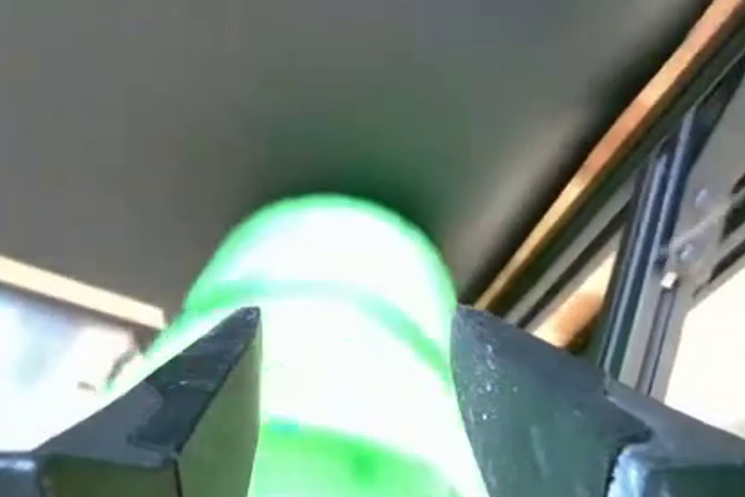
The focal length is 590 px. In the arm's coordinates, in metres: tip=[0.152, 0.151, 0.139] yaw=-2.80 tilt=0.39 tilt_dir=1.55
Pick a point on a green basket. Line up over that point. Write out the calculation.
Green basket: at (328, 295)
Spot straight below the gripper: (396, 22)
Offset right in the image ≈ -0.014 m
Offset up in the image ≈ -0.076 m
Image right, in the arm's axes = (cos(yaw), sin(yaw)) = (cos(-2.80), sin(-2.80)) = (-0.942, -0.335)
Image up, in the arm's axes = (-sin(yaw), cos(yaw)) = (0.335, -0.942)
Move = offset right * image right + offset up * image up = -0.014 * (-0.942, -0.335) + (-0.076) * (0.335, -0.942) = (-0.012, 0.076) m
Goal = tip + move = (0.152, 0.151) + (-0.012, 0.076) = (0.140, 0.227) m
Length of the move = sqrt((-0.012)^2 + 0.076^2) = 0.077 m
Lined up already (within 0.02 m)? 0.077 >= 0.02, so no
